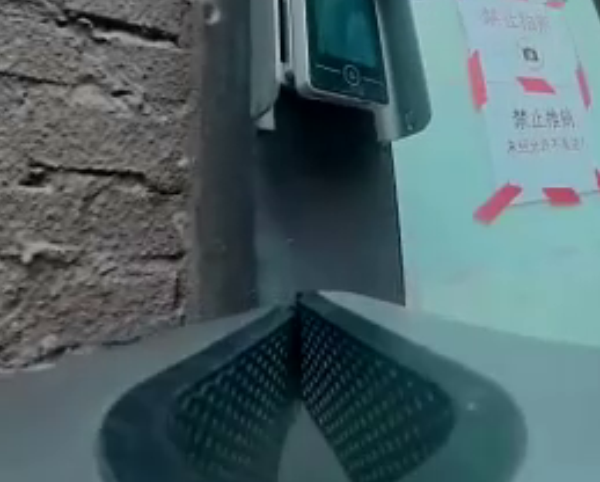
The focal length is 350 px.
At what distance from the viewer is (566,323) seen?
56.7 cm

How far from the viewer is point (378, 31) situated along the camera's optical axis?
0.216 metres

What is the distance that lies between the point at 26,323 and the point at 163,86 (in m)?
0.215

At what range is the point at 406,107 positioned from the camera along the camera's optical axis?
9.56 inches

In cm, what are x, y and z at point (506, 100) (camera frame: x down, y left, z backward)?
(-22.4, -36.6, -52.7)

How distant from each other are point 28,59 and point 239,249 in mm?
218

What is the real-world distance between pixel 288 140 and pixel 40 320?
218mm

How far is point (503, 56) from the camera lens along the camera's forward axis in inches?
20.65

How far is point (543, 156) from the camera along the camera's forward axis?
0.544 metres

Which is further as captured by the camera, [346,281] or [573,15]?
[573,15]

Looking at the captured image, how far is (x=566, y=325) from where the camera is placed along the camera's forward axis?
0.567 m

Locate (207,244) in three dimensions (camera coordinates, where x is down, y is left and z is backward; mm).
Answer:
(4, 65, -249)

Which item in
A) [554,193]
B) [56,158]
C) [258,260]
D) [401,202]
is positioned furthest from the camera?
[554,193]

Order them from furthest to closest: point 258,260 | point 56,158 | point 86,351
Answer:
point 86,351 → point 56,158 → point 258,260

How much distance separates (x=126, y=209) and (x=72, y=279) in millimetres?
66

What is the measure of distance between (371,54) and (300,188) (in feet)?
0.347

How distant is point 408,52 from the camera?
0.756 ft

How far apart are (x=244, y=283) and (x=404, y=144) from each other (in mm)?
381

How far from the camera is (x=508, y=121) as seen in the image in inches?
20.78

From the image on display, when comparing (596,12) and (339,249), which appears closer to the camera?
(339,249)

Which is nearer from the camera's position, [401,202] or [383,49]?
[383,49]

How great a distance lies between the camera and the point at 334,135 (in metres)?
0.228

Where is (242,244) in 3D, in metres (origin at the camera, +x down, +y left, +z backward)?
(0.003, 0.034, -0.208)
